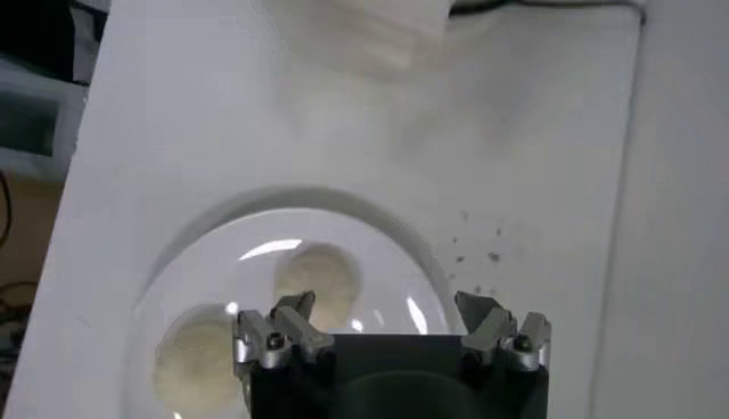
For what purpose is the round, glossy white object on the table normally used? Holding or serving food
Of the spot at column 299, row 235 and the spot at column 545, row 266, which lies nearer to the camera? the spot at column 299, row 235
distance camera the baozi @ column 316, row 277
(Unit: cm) 38.4 centimeters
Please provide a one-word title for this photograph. Buns
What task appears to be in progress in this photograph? Placing or picking up round buns
